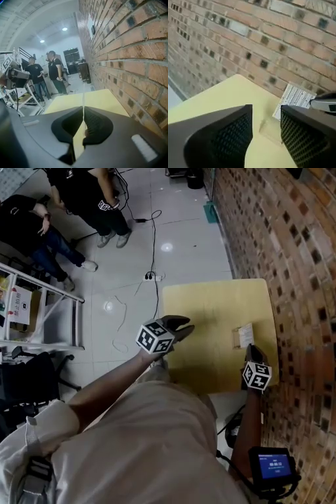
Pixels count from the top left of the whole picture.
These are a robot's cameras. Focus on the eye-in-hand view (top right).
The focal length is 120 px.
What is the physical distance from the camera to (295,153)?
3.65 inches

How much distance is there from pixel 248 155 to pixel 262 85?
0.380 m

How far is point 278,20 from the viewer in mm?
466

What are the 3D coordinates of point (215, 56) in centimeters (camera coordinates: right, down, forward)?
(-25.4, -18.0, 75.8)

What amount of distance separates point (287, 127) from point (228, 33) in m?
0.650

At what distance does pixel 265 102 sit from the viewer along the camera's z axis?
58.8 centimetres

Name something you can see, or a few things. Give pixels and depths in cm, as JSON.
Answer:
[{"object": "card", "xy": [298, 97], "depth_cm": 34.3}]

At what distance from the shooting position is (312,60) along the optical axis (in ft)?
1.564

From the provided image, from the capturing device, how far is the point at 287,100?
35.9 cm

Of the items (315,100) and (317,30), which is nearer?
(315,100)

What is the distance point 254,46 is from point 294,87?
13.55 inches

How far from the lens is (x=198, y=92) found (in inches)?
41.14

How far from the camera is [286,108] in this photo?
0.332ft

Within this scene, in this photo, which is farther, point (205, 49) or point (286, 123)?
point (205, 49)

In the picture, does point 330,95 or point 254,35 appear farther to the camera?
point 254,35

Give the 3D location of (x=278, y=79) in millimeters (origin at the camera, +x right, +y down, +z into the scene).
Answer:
(137, -22, 602)

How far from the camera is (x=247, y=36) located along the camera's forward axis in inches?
22.86
